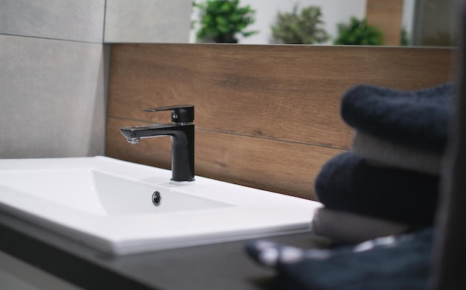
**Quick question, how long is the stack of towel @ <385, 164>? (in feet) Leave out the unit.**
0.9

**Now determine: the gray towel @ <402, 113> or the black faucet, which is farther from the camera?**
black faucet

